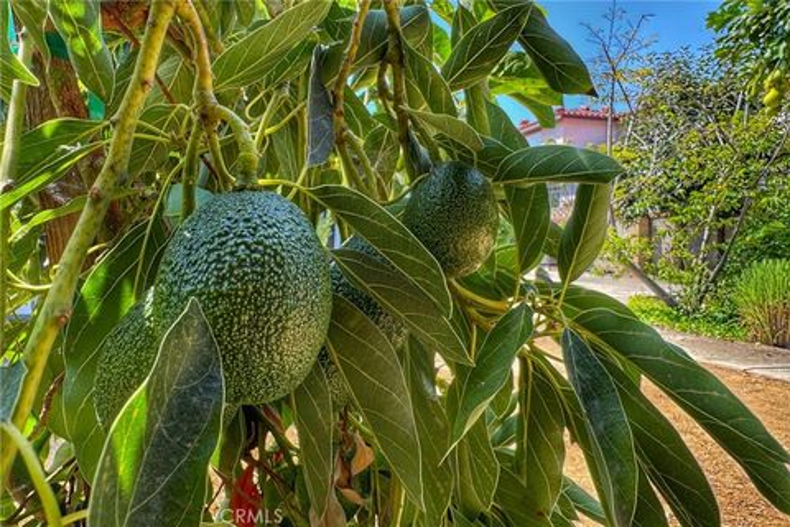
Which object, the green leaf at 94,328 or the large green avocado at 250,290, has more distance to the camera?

green leaf

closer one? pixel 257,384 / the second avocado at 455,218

pixel 257,384

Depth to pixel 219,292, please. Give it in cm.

56.2

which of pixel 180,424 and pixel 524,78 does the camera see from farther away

pixel 524,78

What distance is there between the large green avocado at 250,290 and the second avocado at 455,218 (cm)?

21.1

